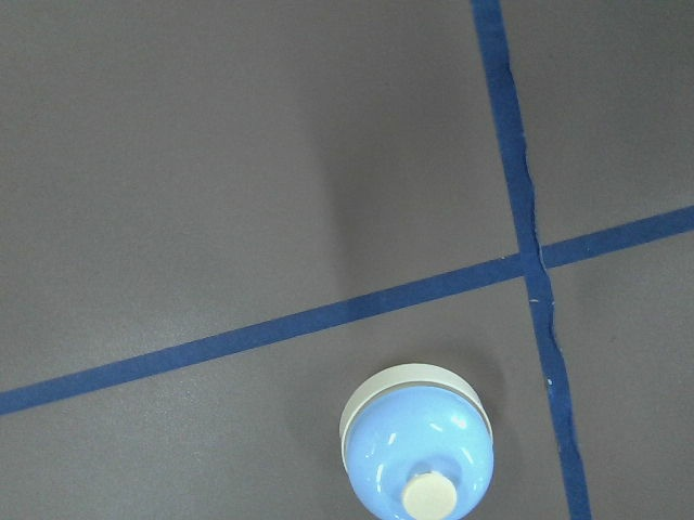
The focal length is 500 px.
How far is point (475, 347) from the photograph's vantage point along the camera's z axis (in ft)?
0.710

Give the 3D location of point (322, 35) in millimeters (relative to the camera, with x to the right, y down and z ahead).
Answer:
(-9, -81, 180)

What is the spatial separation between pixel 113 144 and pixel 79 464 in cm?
14.4

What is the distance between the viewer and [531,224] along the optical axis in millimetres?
203

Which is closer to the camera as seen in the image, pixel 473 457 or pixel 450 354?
pixel 473 457

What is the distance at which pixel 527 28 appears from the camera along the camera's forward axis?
181 millimetres

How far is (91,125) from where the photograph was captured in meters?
0.186

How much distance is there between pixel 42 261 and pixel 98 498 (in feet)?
0.373

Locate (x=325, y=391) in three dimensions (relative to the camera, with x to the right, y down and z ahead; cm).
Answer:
(-0.9, 5.6, 22.0)

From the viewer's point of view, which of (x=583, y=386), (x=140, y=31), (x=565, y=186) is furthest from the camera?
(x=583, y=386)

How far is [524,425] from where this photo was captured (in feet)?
0.747

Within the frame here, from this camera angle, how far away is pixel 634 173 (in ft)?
0.649

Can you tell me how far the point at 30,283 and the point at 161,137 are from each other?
0.268ft

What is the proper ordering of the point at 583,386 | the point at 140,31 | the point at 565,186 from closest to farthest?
the point at 140,31, the point at 565,186, the point at 583,386

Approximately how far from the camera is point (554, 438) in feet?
0.754

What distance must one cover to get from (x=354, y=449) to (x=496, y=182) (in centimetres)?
11.8

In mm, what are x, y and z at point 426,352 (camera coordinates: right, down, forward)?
(34, 39, 216)

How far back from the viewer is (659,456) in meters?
0.234

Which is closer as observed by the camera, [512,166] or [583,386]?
[512,166]

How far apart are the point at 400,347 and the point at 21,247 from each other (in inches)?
6.24

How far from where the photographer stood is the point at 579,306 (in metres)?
0.213

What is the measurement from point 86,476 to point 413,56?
0.747 feet
